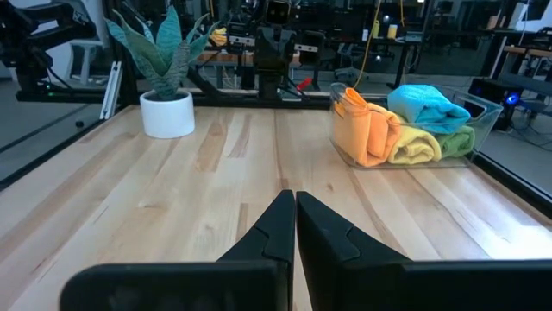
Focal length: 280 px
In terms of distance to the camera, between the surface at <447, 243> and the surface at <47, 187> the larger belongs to the surface at <47, 187>.
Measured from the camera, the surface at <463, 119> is 18 in away.
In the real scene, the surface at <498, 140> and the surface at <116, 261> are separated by 139 in, point to point.
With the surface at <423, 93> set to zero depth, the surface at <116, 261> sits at -8 in.
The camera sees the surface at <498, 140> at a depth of 111 in.
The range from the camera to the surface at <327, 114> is 28 in.
